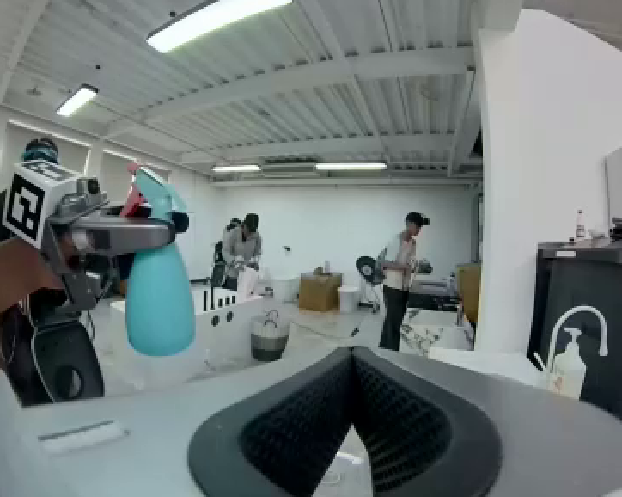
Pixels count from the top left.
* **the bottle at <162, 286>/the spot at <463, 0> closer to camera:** The bottle at <162, 286>
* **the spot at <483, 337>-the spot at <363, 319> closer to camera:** The spot at <483, 337>
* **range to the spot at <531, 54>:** 1.51 m
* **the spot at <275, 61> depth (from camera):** 2.07 m
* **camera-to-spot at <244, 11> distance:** 1.16 m
